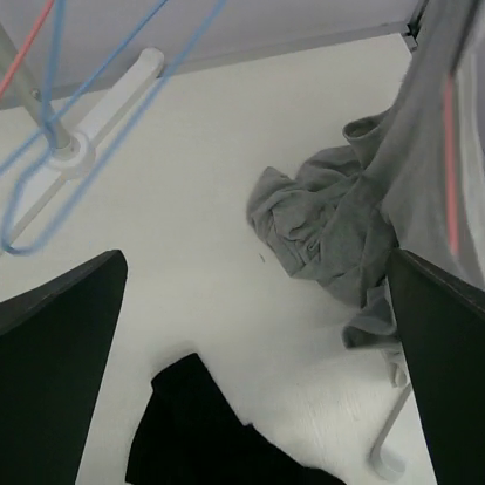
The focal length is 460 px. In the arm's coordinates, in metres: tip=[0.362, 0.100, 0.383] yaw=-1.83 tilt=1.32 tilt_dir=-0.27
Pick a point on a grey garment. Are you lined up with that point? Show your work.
Grey garment: pixel (368, 197)
Where the gripper would land if lowered straight down: (247, 374)
Offset right in the image ~ 0.138 m
Offset up in the image ~ 0.191 m
Image right, in the arm's axes = (cos(yaw), sin(yaw)) = (cos(-1.83), sin(-1.83)) = (-0.256, -0.967)
Image up, in the arm's axes = (-sin(yaw), cos(yaw)) = (0.967, -0.256)
Move = offset right * image right + offset up * image up = 0.138 * (-0.256, -0.967) + 0.191 * (0.967, -0.256) = (0.149, -0.182) m
New position = tip + move = (0.362, 0.100) + (0.149, -0.182) = (0.511, -0.082) m
Length of the move = sqrt(0.149**2 + (-0.182)**2) = 0.235 m
Lined up (within 0.02 m)? 0.235 >= 0.02, so no
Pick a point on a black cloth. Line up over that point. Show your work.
Black cloth: pixel (191, 441)
Where the gripper would land if lowered straight down: (247, 374)
Offset right in the image ~ -0.054 m
Offset up in the image ~ -0.064 m
Image right, in the arm's axes = (cos(yaw), sin(yaw)) = (cos(-1.83), sin(-1.83)) = (-0.256, -0.967)
Image up, in the arm's axes = (-sin(yaw), cos(yaw)) = (0.967, -0.256)
Move = offset right * image right + offset up * image up = -0.054 * (-0.256, -0.967) + (-0.064) * (0.967, -0.256) = (-0.048, 0.069) m
New position = tip + move = (0.362, 0.100) + (-0.048, 0.069) = (0.314, 0.169) m
Length of the move = sqrt((-0.048)**2 + 0.069**2) = 0.084 m
Lined up before the move (within 0.02 m)? 0.084 >= 0.02, so no
